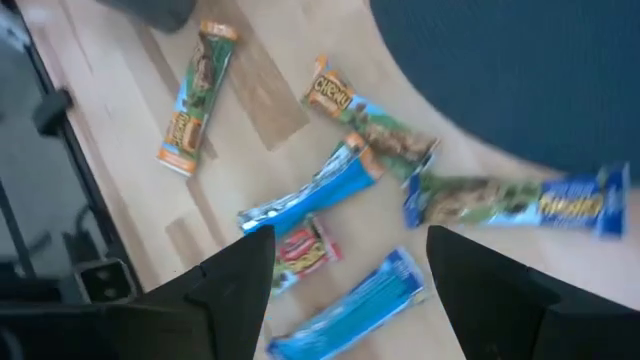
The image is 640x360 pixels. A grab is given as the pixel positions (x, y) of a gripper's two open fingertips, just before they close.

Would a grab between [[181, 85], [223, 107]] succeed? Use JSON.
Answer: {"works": true}

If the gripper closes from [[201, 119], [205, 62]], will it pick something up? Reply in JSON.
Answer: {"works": false, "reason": "too_narrow"}

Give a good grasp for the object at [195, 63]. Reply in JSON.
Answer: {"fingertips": [[182, 69], [238, 76]]}

